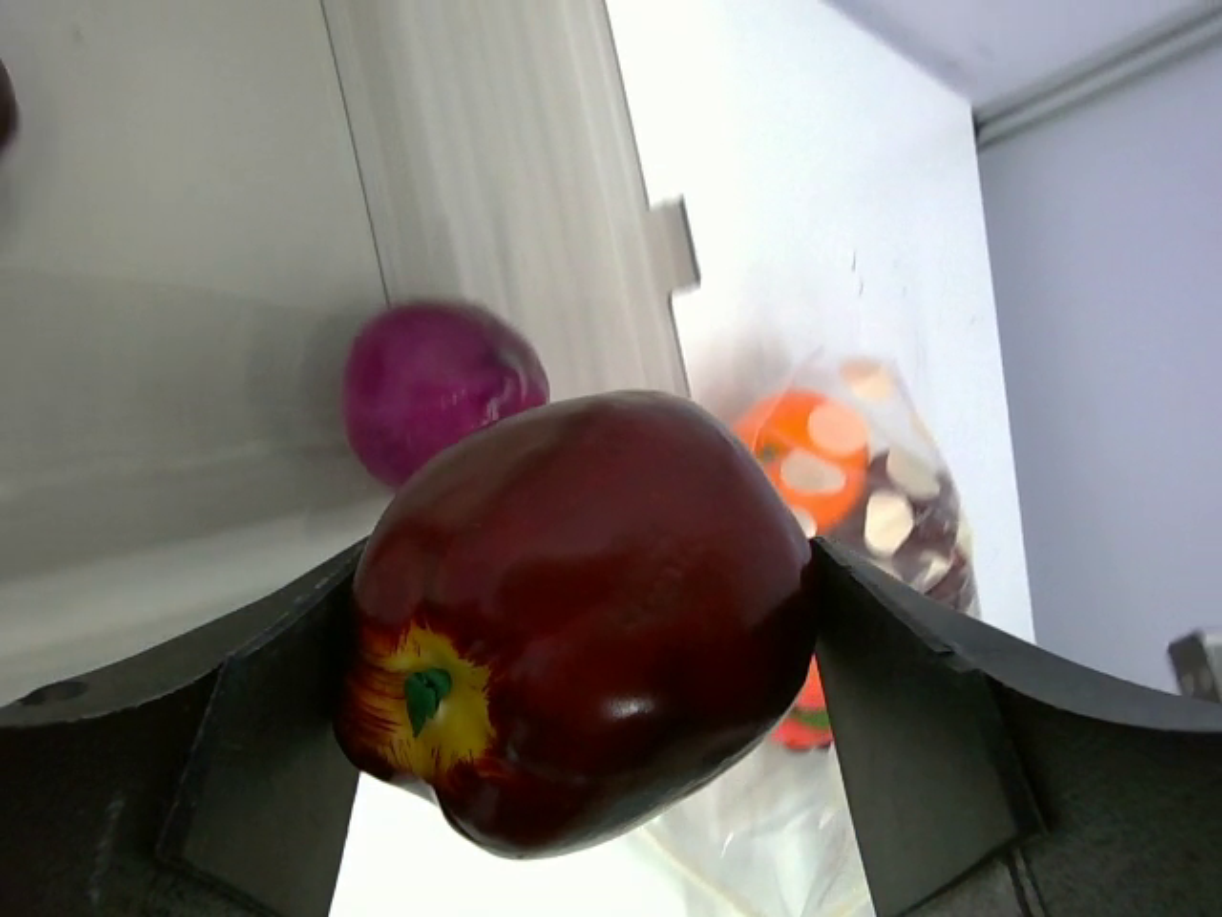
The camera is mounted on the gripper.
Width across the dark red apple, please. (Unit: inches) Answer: 3.0in
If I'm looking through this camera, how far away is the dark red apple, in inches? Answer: 3.7in
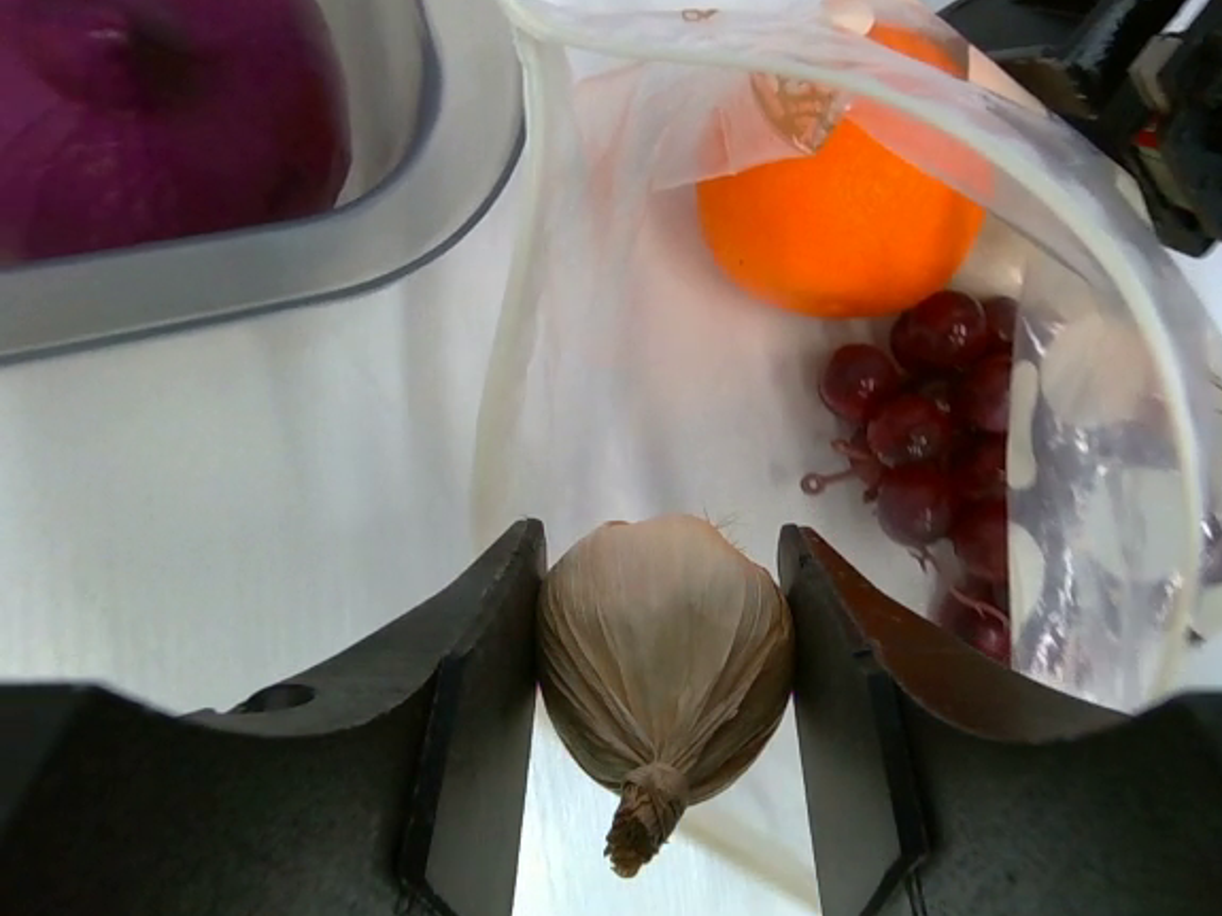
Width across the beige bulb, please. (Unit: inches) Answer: 1.5in
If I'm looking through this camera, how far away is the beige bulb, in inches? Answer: 4.3in
